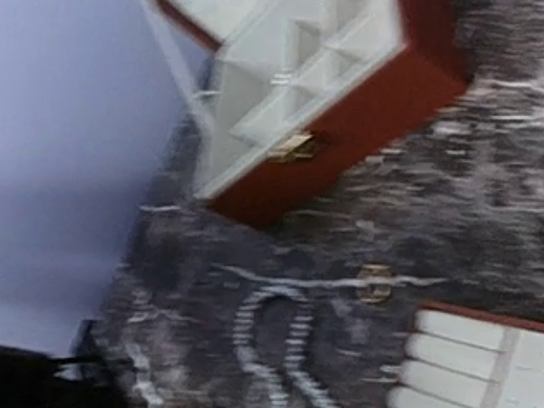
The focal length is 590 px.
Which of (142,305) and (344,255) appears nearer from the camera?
(344,255)

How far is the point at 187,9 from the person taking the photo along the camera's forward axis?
0.555 m

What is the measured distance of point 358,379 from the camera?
336mm

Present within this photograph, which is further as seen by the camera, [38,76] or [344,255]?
[38,76]

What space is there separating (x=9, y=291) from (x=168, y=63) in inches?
15.69

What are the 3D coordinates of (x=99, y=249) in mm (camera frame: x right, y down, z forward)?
(-245, 67, 818)

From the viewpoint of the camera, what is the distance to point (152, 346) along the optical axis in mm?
584

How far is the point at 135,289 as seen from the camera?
0.684 metres

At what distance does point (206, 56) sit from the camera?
0.779m

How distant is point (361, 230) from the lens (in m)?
0.383

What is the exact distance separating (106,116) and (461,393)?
26.17 inches

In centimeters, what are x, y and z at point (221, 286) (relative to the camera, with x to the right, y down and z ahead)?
(-4.3, 7.1, 50.9)

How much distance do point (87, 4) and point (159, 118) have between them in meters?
0.193

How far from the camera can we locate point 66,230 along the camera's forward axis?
793 mm

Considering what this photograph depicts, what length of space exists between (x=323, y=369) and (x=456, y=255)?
4.54 inches

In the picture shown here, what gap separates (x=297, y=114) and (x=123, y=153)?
0.489m

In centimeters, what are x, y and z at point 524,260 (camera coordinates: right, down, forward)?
(12.3, 2.8, 27.0)

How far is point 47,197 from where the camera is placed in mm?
775

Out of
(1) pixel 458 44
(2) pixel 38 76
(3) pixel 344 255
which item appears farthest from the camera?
(2) pixel 38 76

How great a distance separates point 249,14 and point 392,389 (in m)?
0.371

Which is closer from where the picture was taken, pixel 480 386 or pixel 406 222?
pixel 480 386

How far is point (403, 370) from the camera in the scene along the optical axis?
0.285 metres

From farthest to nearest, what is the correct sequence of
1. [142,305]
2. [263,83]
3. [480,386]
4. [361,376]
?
1. [142,305]
2. [263,83]
3. [361,376]
4. [480,386]
